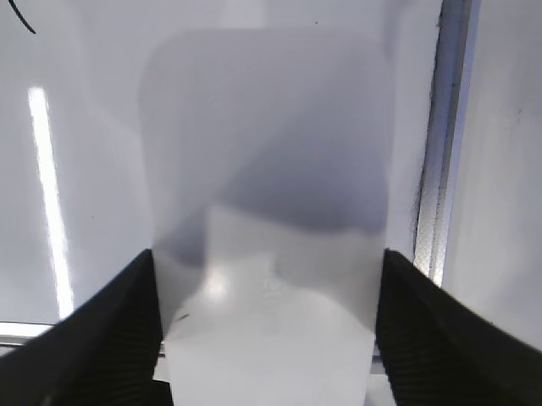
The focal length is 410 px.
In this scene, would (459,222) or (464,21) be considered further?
(459,222)

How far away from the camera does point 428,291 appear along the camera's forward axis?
0.092 metres

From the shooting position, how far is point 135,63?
0.790 feet

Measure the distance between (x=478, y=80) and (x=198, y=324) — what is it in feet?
0.663

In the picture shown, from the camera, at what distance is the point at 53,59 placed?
243mm

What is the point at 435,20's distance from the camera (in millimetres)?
221

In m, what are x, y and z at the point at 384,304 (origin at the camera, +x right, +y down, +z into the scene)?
(0.029, 0.030, 0.107)

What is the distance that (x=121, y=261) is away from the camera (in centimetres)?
28.0

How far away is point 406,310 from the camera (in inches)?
3.68

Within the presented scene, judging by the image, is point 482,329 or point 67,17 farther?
point 67,17

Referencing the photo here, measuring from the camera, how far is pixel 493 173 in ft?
0.811

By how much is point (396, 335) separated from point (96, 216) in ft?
0.736

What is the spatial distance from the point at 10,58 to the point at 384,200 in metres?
0.236

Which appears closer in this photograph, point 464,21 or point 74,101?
point 464,21

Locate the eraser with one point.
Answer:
(271,339)

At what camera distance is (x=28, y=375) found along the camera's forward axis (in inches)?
2.53

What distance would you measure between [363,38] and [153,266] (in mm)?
176

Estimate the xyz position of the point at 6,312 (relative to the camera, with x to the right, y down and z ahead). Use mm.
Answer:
(-189, 89, 297)
